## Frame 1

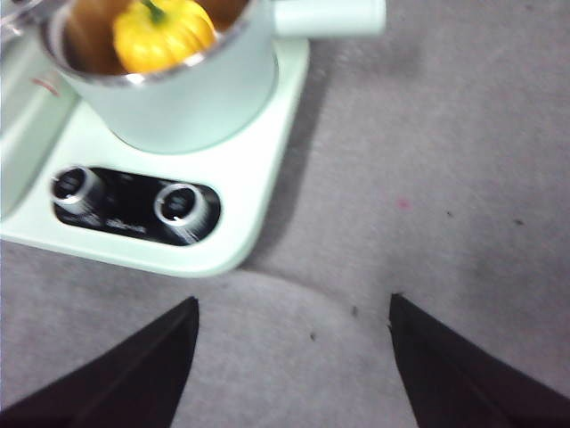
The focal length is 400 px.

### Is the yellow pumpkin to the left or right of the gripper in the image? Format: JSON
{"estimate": "left"}

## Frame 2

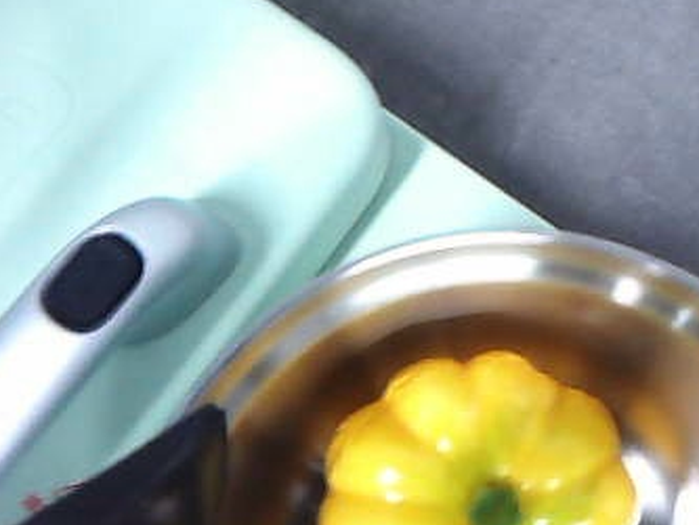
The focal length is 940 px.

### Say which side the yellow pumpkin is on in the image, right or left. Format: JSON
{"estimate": "right"}

